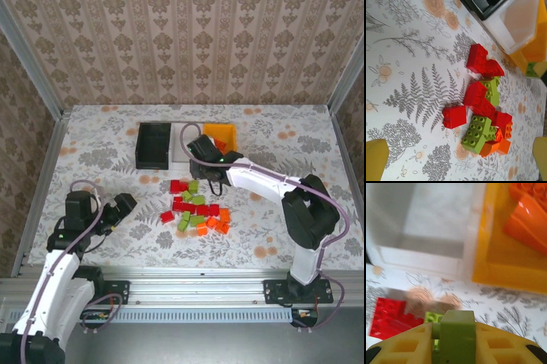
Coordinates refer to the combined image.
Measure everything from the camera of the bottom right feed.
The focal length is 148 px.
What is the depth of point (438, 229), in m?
0.207
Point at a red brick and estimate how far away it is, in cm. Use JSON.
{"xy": [391, 318], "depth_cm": 17.4}
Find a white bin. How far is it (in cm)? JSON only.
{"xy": [426, 217], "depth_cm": 21.3}
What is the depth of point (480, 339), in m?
0.068
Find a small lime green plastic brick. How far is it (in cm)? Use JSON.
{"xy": [457, 334], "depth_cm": 7.7}
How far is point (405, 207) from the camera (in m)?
0.207
